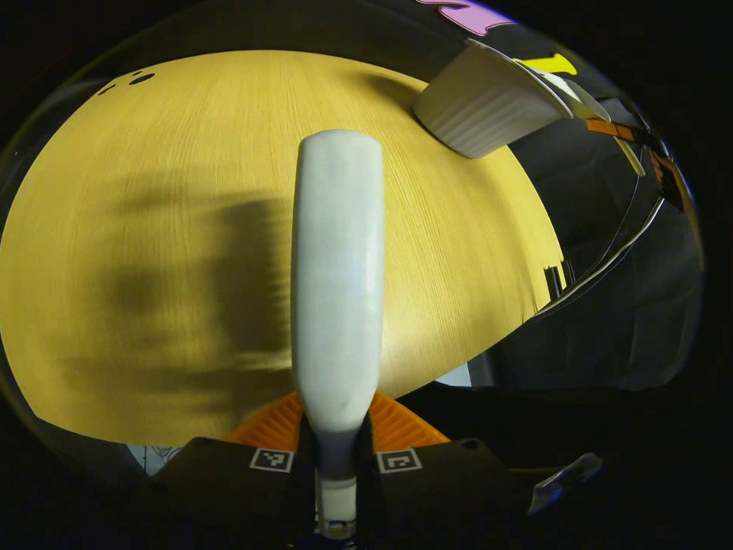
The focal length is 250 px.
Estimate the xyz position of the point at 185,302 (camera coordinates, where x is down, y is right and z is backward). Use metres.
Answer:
(0.019, -0.109, -0.118)

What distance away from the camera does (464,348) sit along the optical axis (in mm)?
214

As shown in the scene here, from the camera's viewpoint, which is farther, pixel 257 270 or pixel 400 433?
pixel 257 270

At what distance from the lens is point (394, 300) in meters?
0.187

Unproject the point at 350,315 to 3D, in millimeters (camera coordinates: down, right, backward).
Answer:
(16, -5, -82)

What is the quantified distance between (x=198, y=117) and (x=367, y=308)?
0.764 feet

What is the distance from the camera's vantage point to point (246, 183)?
0.148 metres

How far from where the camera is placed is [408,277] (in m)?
0.198

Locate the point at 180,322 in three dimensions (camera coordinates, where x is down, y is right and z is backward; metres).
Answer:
(0.033, -0.111, -0.113)

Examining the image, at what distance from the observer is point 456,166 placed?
28.2 centimetres

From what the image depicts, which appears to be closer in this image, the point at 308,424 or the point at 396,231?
the point at 308,424

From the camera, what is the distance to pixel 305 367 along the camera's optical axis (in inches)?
3.27

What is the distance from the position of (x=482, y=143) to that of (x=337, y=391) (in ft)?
1.165

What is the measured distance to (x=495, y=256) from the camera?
0.278 metres

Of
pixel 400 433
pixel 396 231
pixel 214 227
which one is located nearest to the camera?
pixel 400 433

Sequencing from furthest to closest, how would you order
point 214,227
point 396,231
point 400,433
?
point 396,231 > point 214,227 > point 400,433

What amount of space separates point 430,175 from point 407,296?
161 mm

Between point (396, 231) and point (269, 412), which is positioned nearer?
point (269, 412)

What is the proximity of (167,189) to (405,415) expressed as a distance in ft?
0.708

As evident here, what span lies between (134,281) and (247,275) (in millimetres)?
80

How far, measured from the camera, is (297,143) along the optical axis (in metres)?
0.176

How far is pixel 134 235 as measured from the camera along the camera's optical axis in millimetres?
104

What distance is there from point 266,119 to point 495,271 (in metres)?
0.307
